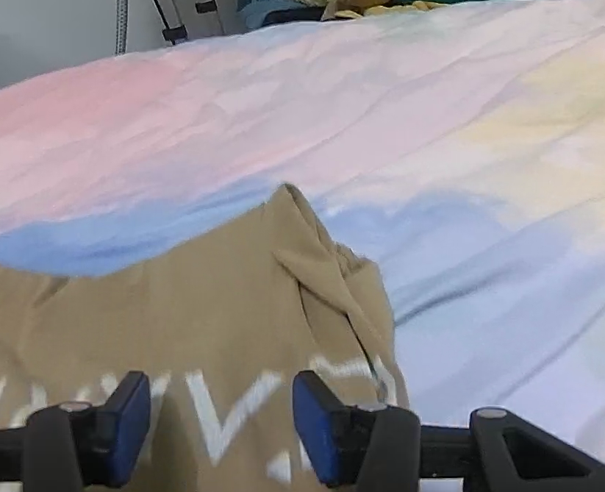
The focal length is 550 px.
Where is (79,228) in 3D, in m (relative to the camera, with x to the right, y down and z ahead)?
(-0.141, -0.012, 0.326)

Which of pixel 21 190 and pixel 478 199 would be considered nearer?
pixel 478 199

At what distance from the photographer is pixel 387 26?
480 mm

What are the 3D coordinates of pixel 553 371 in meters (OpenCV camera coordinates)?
(0.103, 0.049, 0.199)

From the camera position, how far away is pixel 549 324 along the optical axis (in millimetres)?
217

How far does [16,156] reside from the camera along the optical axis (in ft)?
1.425

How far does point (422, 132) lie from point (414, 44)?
14.3cm

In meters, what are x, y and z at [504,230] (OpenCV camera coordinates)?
(0.103, -0.008, 0.264)

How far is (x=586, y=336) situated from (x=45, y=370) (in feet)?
0.691

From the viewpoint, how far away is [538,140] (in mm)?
318

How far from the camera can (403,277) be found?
0.832 ft

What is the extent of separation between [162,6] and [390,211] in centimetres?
94.8

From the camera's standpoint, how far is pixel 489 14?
470 mm

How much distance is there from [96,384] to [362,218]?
17.4 cm

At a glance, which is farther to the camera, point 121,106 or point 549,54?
point 121,106

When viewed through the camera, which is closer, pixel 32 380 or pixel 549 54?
pixel 32 380

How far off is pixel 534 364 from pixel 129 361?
155mm

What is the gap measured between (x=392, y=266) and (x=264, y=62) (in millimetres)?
280

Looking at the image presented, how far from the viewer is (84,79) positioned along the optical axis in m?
0.526

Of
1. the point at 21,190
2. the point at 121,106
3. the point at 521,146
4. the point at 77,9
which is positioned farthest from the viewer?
the point at 77,9

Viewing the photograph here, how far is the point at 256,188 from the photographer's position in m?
0.320

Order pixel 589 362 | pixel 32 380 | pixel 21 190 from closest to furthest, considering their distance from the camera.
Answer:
pixel 32 380 < pixel 589 362 < pixel 21 190

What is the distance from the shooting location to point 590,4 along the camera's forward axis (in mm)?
454
